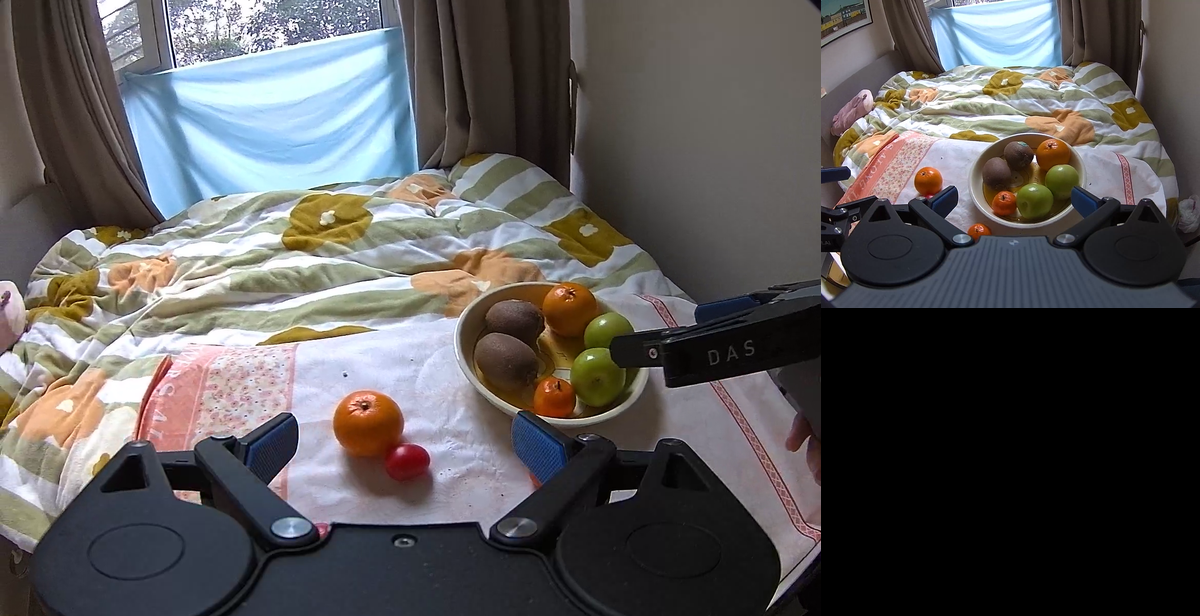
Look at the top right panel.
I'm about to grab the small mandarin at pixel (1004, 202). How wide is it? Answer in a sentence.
From the image, the width of the small mandarin at pixel (1004, 202) is estimated at 3.6 centimeters.
